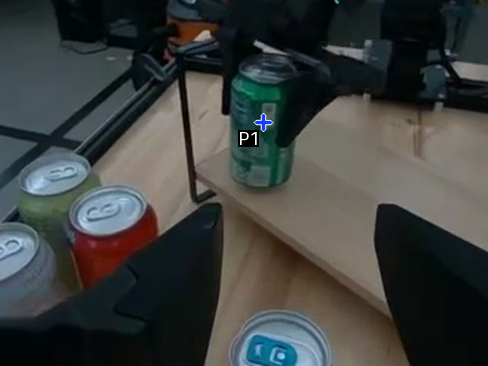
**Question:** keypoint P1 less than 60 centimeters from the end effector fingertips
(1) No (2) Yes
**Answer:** 2

